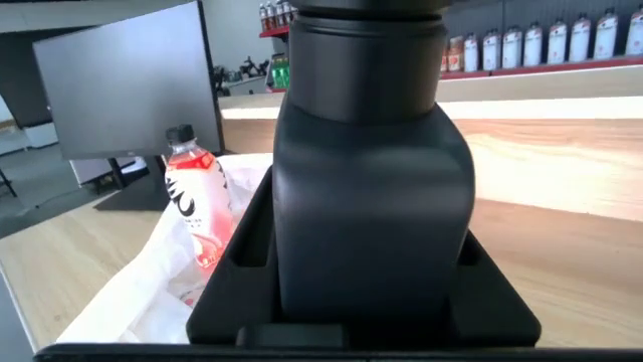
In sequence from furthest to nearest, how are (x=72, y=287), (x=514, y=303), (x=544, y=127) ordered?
(x=72, y=287) → (x=544, y=127) → (x=514, y=303)

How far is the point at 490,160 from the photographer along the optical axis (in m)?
0.470

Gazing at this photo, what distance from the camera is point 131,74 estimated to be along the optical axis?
2.245ft

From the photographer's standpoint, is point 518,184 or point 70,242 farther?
point 70,242

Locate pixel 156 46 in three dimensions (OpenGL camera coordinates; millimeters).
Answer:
(-320, 261, -641)

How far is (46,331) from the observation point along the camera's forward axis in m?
0.437

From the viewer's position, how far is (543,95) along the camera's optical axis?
0.331 metres

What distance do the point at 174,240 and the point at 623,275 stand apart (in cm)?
51.1

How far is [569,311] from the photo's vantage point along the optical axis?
1.014 ft

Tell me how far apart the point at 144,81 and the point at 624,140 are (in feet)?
2.574

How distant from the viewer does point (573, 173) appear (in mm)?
412

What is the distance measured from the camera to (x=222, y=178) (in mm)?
394

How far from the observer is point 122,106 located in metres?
0.718

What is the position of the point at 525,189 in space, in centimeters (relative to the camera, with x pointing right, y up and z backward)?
(28.4, -1.2, -45.8)

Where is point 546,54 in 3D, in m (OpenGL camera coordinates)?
(1.021, 0.573, -1.496)

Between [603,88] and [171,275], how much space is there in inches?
20.73

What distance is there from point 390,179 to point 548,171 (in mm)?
464

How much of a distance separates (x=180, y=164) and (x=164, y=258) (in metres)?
0.145

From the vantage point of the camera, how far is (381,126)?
0.064 metres

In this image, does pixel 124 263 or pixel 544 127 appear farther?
pixel 124 263

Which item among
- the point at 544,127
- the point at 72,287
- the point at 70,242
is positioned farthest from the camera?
the point at 70,242

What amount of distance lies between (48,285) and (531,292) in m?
0.693
